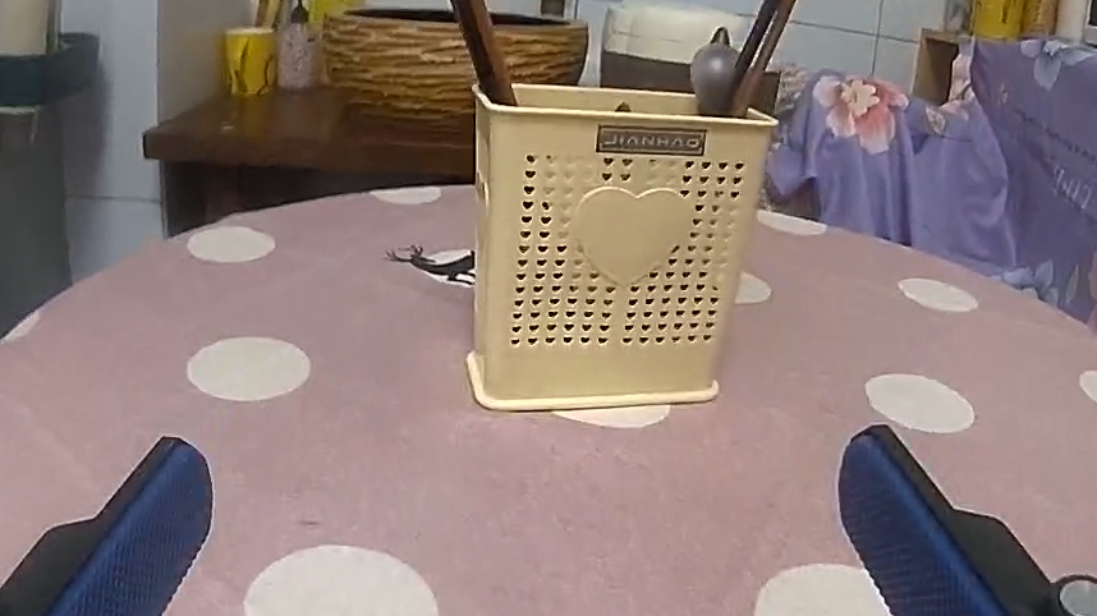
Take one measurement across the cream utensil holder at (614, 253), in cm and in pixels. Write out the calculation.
Real span ≈ 13.5 cm
Edges: (476, 246), (744, 254)
Span in pixels = √((744 − 476)² + (254 − 246)²) = 268 px
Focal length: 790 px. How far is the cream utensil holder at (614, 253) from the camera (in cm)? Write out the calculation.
Depth = focal length × real span ÷ span in pixels = 790 × 13.5 ÷ 268 = 39.8 cm
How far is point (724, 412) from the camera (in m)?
0.401
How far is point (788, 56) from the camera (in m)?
1.406
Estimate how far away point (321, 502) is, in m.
0.306
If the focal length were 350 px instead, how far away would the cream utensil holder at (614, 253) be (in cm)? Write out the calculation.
Depth = focal length × real span ÷ span in pixels = 350 × 13.5 ÷ 268 = 17.6 cm
